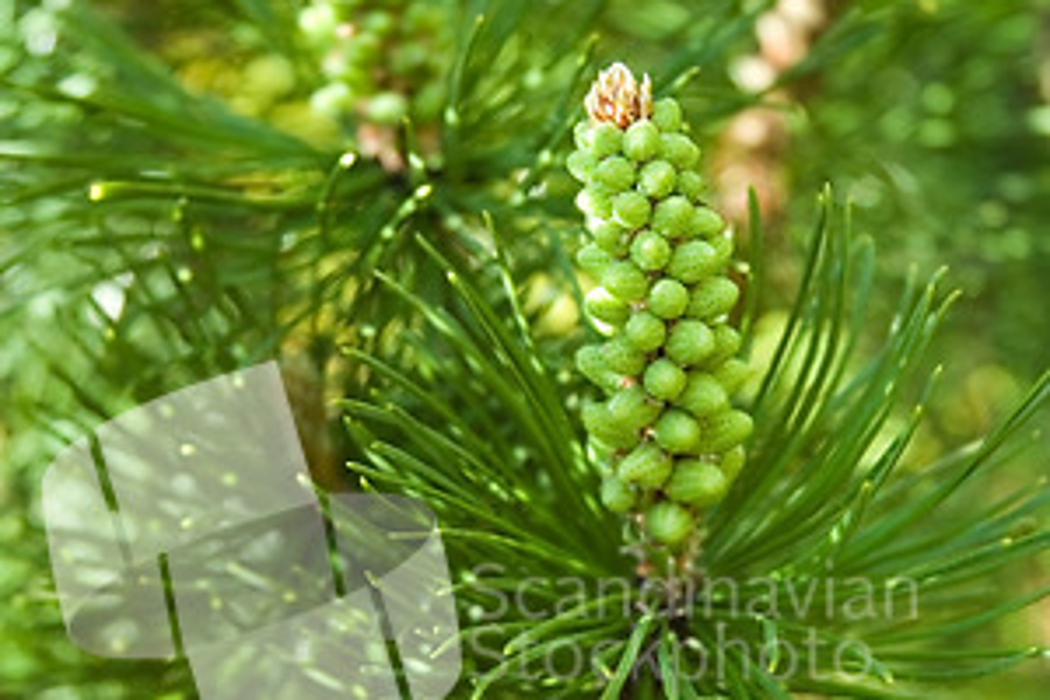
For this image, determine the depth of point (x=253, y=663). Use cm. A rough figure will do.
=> about 37 cm
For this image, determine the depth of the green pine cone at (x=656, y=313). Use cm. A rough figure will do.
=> about 32 cm
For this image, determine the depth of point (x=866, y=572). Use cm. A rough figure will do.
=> about 35 cm
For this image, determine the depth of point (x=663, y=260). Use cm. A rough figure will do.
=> about 31 cm
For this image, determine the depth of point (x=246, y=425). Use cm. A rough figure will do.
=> about 36 cm
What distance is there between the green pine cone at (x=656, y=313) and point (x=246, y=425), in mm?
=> about 65 mm
